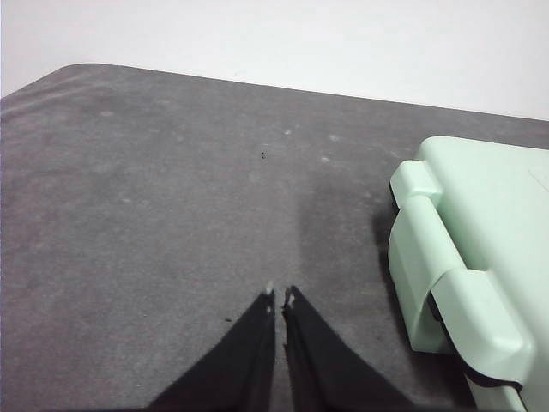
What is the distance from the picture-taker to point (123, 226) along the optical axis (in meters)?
0.32

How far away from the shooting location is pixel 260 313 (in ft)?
0.33

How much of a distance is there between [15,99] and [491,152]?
0.56m

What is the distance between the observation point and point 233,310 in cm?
26.4

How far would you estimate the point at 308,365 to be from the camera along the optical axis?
8.0 cm

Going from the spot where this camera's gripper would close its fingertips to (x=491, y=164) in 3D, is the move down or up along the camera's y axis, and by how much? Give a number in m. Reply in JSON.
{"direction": "up", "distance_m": 0.061}

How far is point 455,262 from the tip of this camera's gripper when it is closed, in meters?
0.13

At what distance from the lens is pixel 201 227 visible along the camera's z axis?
334mm

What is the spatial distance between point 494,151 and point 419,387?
0.644ft

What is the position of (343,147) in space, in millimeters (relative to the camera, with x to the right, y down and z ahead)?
(82, -77, 509)

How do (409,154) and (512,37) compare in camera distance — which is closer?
(409,154)

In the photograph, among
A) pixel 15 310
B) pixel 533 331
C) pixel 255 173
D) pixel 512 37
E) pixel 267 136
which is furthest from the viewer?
pixel 512 37

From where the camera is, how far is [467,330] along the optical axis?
0.586 ft

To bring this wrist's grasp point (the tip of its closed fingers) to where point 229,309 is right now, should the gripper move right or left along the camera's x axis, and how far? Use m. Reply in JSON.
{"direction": "left", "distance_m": 0.036}

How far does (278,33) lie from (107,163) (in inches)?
15.12

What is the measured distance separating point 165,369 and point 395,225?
0.590 feet

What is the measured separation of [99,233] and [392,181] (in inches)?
9.33

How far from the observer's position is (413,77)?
68.0cm

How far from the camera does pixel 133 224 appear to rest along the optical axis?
326mm

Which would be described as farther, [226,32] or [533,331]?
[226,32]

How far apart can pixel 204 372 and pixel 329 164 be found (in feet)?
1.32

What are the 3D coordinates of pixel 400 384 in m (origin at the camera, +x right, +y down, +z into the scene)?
(0.071, 0.105, 0.232)

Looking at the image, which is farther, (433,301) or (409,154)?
(409,154)

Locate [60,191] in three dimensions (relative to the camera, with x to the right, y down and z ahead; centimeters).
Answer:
(-19.9, -1.3, 35.3)

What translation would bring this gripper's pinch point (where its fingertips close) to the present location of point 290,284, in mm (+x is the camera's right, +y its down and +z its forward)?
(6, 29, 167)

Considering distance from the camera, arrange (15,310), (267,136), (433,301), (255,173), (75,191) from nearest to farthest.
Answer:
(433,301) → (15,310) → (75,191) → (255,173) → (267,136)

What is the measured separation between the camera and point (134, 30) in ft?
2.13
